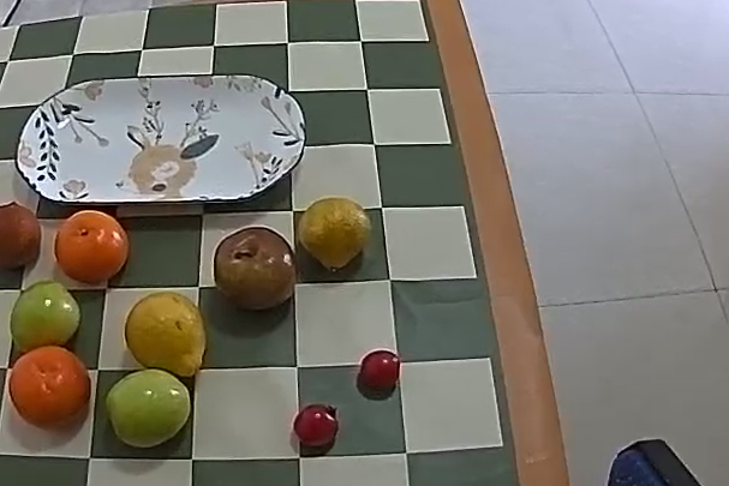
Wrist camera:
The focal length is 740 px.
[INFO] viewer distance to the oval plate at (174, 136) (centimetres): 70.4
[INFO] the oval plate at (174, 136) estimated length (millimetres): 276
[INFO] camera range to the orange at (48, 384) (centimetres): 51.8
